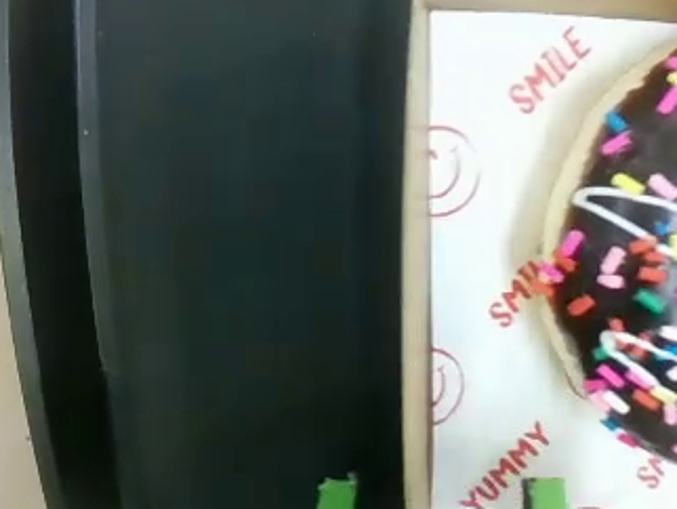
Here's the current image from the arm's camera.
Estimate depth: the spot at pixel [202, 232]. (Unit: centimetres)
about 13.9 cm
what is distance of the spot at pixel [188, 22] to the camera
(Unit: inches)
about 5.1 in
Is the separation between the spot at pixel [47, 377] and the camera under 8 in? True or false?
true
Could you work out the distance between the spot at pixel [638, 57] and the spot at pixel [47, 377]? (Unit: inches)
about 5.0 in
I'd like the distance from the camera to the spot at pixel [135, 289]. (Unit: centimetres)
about 14.0 cm
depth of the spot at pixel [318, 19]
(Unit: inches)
about 5.2 in
